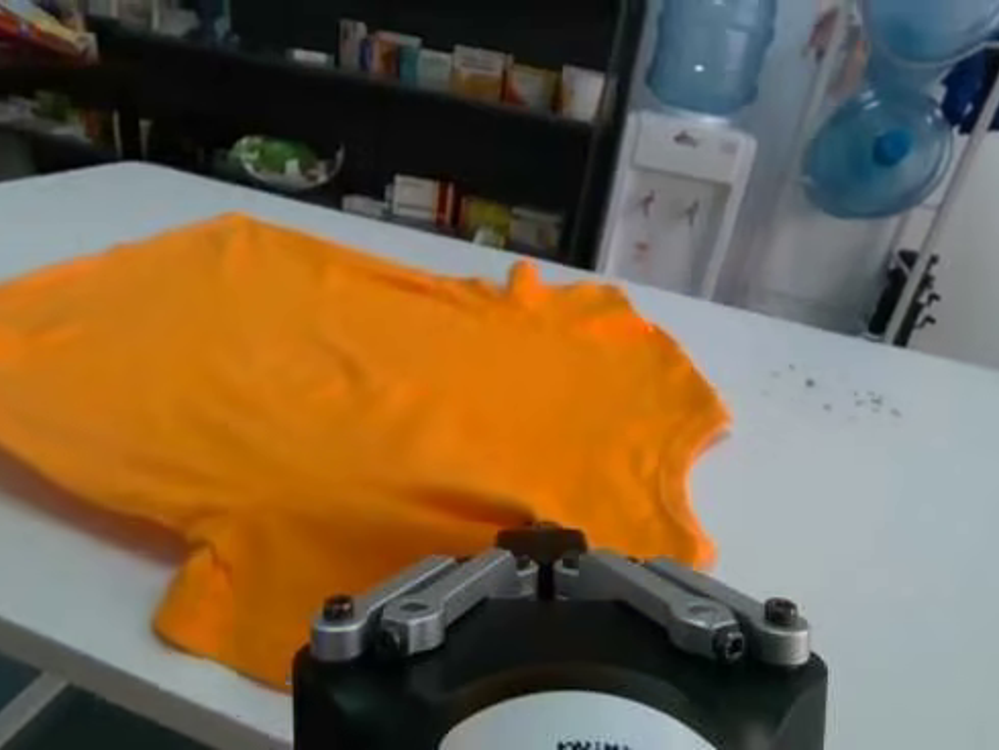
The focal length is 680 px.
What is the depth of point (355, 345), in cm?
51.8
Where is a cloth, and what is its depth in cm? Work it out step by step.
Location: (294, 386)
Opposite edges: (29, 468), (728, 415)
Size in the image = sqrt((728 - 29)^2 + (468 - 415)^2) = 701 px
True size: about 42.6 cm
Depth = focal length * true size / size in the image = 680 * 42.6 / 701 = 41.3 cm
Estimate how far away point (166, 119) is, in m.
2.203
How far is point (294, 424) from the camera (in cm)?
41.6
